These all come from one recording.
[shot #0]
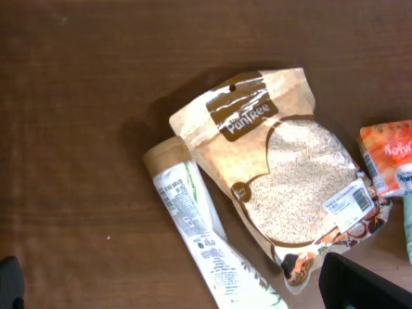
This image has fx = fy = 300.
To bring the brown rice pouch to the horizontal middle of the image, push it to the left.
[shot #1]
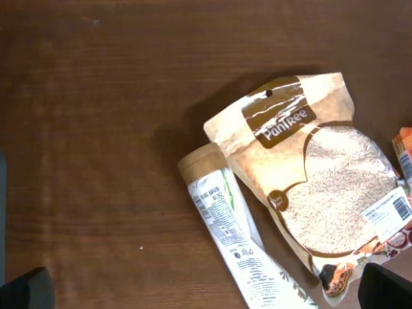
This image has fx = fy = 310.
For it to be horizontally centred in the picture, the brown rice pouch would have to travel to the left.
